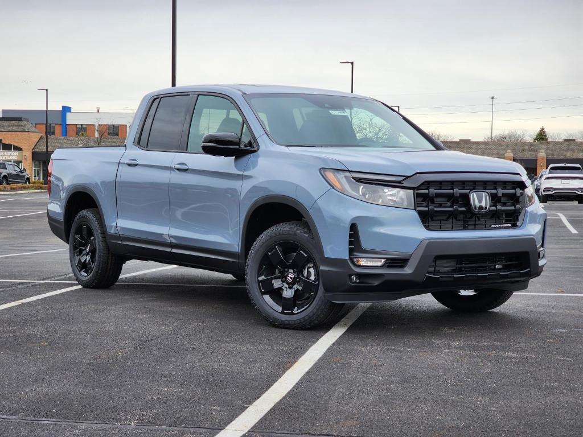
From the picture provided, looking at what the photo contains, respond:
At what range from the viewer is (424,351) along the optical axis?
19.3 feet

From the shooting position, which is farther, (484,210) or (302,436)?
(484,210)

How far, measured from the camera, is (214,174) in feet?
23.8

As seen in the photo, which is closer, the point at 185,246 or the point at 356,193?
the point at 356,193

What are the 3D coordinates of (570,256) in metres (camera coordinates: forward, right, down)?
(13.60, 4.50, 0.61)

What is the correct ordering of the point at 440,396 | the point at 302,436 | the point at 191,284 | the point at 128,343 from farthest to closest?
the point at 191,284
the point at 128,343
the point at 440,396
the point at 302,436

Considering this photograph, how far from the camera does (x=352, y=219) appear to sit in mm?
6070

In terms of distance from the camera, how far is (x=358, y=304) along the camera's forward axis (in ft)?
26.3

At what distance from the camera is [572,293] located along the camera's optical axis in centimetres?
882

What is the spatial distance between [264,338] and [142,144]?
2.95m

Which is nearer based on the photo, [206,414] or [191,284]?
[206,414]

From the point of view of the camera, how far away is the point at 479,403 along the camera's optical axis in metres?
4.57

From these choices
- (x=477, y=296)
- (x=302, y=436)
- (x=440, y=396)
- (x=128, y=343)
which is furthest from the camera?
(x=477, y=296)

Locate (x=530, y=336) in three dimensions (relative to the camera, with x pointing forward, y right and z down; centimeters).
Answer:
(646, 183, 90)

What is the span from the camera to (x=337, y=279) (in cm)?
614

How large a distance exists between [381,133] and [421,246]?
1.93m

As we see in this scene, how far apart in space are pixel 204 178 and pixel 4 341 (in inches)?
85.5

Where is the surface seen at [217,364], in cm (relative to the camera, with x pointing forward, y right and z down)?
(548, -48, 95)

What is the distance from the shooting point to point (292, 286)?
21.7 feet

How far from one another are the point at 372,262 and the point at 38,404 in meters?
2.58

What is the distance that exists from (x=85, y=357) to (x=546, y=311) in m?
4.17

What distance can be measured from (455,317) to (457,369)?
2.09 meters

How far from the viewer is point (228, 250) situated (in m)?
7.16
